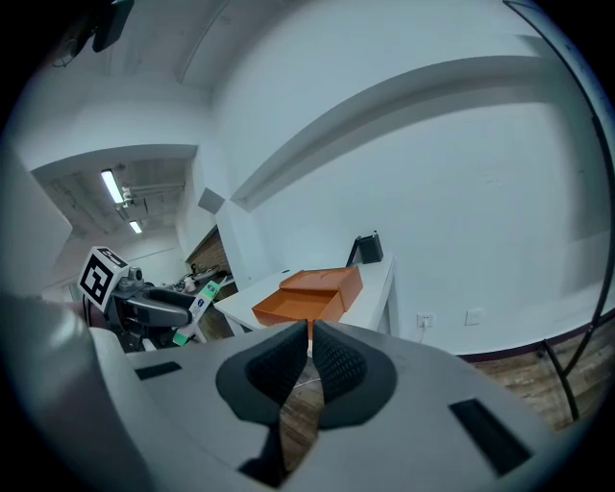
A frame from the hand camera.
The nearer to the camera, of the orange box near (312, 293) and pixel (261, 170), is the orange box near (312, 293).
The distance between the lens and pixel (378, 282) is 498 mm.
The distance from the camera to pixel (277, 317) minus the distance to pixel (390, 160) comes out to -257 mm.
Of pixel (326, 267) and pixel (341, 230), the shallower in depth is pixel (341, 230).
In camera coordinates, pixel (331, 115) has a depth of 619 mm.
